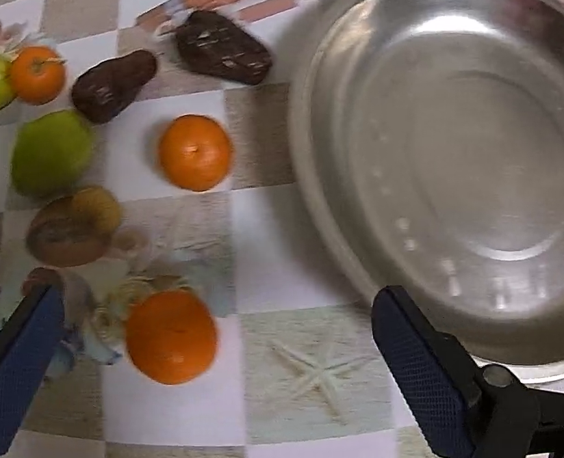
Question: Camera-to-spot at pixel (51,377) range in centimetres? Digits only.
Answer: 17.5

Question: what is distance of the spot at pixel (204,353) to the camera
[centimetres] Digits only.
Answer: 15.7

Question: what depth is the spot at pixel (104,44) at
[centimetres] Digits only.
Answer: 23.2

Question: I need to know: is the spot at pixel (265,437) nearer the camera than the spot at pixel (468,138) is? Write 1 for yes and 0 for no.
Answer: 1

Question: Would the spot at pixel (322,452) be more than 22 centimeters from the camera in this shot? Write 1 for yes and 0 for no.
Answer: 0

